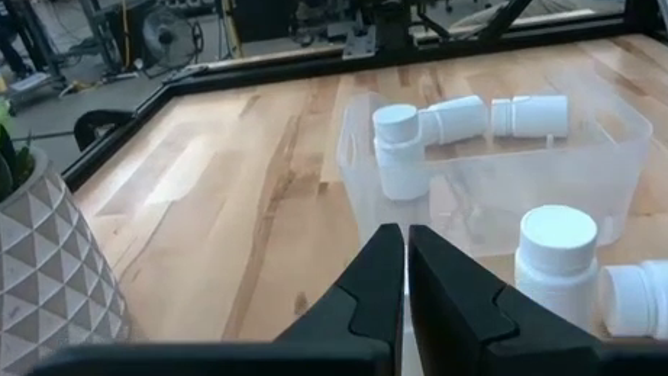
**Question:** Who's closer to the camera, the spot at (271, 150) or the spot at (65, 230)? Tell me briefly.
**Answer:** the spot at (65, 230)

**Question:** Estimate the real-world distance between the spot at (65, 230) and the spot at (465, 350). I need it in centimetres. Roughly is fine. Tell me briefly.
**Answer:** About 25 cm apart.

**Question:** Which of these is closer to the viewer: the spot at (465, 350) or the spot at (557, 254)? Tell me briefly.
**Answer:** Closer: the spot at (465, 350)

